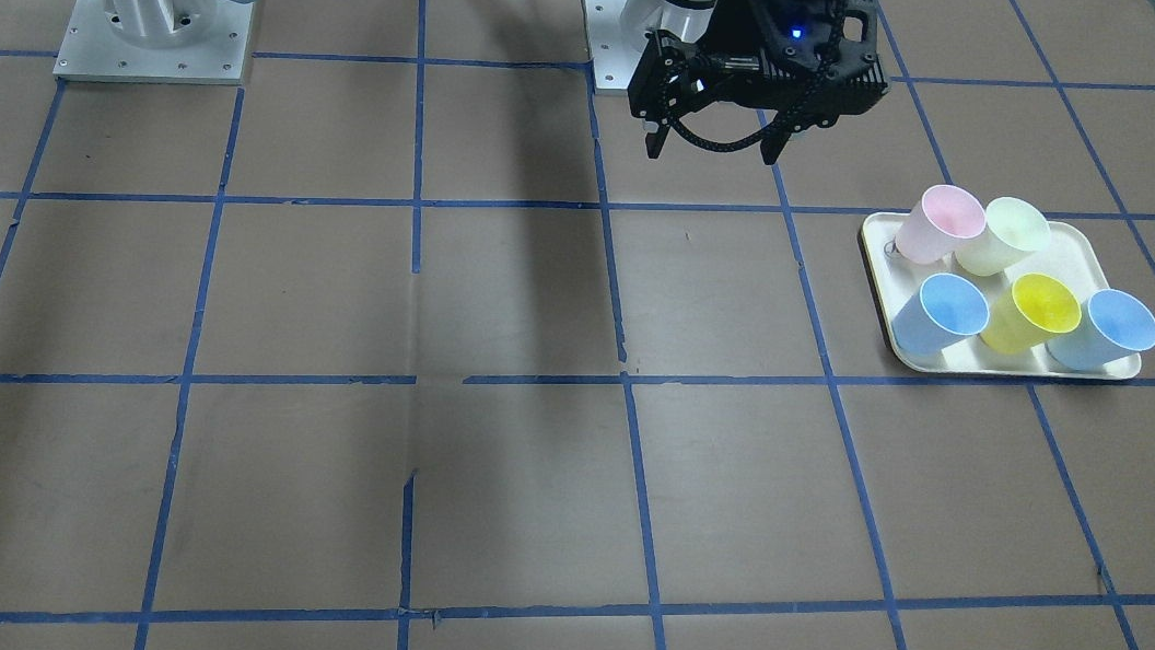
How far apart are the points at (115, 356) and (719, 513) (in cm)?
67.6
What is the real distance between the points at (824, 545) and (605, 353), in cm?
29.5
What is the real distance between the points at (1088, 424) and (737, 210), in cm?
45.3
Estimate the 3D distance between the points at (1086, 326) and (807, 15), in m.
0.67
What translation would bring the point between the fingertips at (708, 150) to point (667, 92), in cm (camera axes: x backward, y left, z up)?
3.9, 4.2, 3.7
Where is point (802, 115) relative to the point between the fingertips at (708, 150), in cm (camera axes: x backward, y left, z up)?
4.9, -5.3, 1.8
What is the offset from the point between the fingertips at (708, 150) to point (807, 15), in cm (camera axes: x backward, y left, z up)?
16.2, -0.8, 5.3
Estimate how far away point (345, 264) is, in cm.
92.2
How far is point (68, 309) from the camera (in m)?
0.87
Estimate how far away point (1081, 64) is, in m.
1.15
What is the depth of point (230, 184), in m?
0.97
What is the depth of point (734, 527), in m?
0.79
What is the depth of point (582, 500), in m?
0.80
